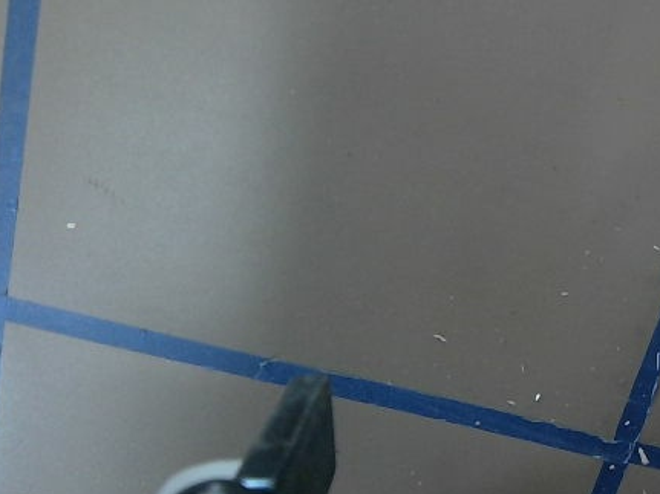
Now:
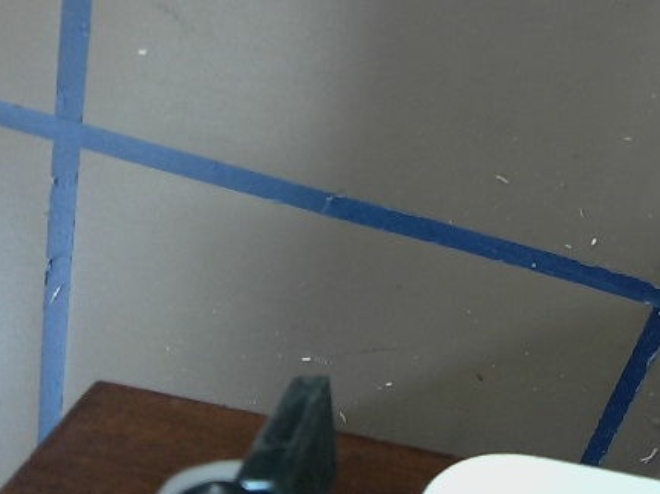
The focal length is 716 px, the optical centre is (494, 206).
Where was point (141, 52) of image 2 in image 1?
[70, 226]
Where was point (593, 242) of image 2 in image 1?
[537, 397]
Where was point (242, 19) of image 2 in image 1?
[173, 191]
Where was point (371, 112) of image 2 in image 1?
[304, 277]
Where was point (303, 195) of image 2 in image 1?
[237, 361]
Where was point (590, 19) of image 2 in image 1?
[519, 181]
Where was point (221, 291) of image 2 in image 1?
[151, 463]
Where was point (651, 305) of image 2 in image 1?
[601, 459]
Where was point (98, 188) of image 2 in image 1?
[23, 362]
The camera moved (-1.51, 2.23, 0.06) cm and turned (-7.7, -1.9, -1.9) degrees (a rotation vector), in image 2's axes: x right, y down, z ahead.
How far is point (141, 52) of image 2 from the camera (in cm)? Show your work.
Match in image 1: (70, 226)
Lens distortion: small
Corrected for the turn = (70, 226) rotated by (7.7, 1.9, 1.9) degrees = (100, 116)
Disparity in y = 116 - 52 = 64 px
Pixels from centre = 116 - 206 = -90 px
Depth = (focal length * move down - pixels from centre * move ahead) / disparity = (716 * 2.23 - (-90) * 0.06) / 64 = (1596.68 - (-5.4)) / 64 = 1602.08 / 64 = 25.0 cm
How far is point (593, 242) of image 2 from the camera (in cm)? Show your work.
Match in image 1: (537, 397)
Lens distortion: small
Corrected for the turn = (537, 397) rotated by (7.7, 1.9, 1.9) degrees = (555, 299)
Disparity in y = 299 - 242 = 57 px
Pixels from centre = 299 - 206 = 93 px
Depth = (focal length * move down - pixels from centre * move ahead) / disparity = (716 * 2.23 - 93 * 0.06) / 57 = (1596.68 - 5.58) / 57 = 1591.1 / 57 = 27.9 cm
